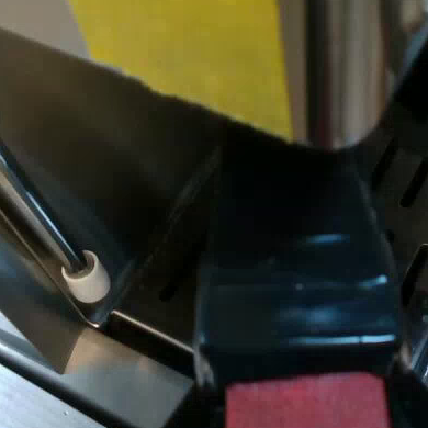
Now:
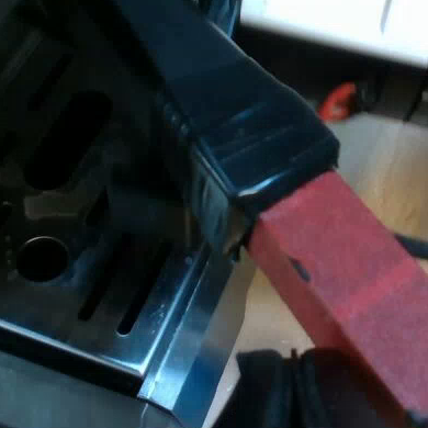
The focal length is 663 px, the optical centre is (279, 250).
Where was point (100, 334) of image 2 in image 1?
hidden
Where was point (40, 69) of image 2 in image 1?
hidden
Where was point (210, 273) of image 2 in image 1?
out of view
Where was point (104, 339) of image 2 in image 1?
hidden
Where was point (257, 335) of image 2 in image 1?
out of view
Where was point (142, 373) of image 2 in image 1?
out of view
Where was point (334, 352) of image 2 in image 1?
on the gripper
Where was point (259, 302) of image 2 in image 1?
out of view
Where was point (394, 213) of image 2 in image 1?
out of view
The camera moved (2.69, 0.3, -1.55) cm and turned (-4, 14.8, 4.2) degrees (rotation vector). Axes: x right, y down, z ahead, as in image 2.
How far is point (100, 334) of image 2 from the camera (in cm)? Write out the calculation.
In image 1: hidden, so can't triangulate
Estimated depth ≈ 24.2 cm
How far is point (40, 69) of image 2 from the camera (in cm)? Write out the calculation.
In image 1: hidden, so can't triangulate
Estimated depth ≈ 29.5 cm
